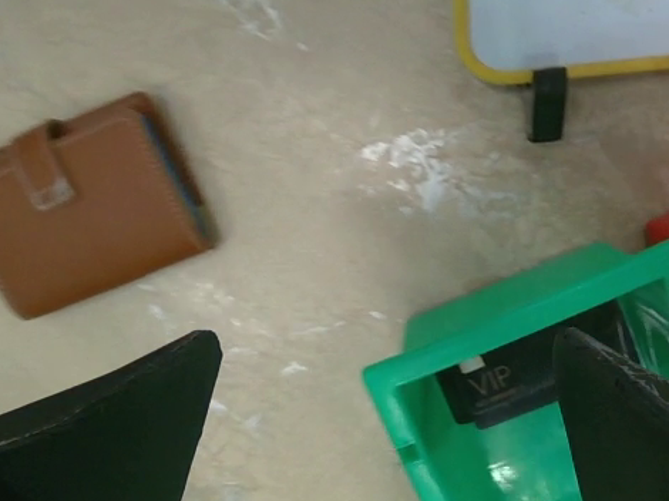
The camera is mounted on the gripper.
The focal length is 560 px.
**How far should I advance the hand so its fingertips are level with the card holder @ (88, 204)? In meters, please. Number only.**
0.101

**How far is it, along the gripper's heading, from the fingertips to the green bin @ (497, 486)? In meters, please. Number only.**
0.020

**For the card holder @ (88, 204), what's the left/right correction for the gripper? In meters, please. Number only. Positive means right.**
-0.138

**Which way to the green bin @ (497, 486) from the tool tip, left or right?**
right

